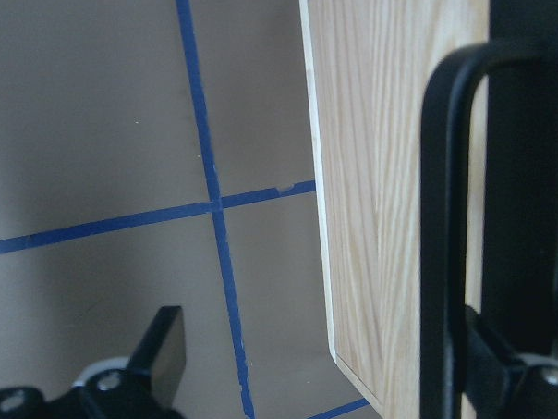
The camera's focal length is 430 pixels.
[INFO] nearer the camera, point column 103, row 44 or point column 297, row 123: point column 103, row 44
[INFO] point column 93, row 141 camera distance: 31.6 centimeters
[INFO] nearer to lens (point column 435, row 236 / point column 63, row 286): point column 435, row 236
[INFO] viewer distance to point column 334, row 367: 42.7 centimeters
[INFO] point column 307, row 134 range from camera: 37.0 centimeters
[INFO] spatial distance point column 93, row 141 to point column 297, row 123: 16.0 centimeters
